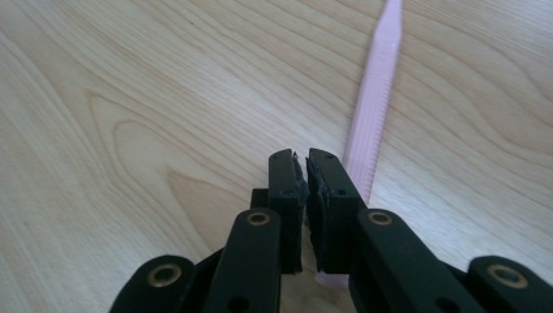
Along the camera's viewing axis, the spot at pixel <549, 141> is 0.107 metres out.
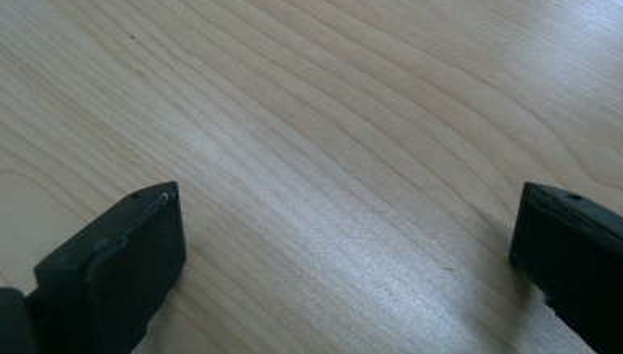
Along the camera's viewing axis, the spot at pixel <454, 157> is 0.112 metres out.
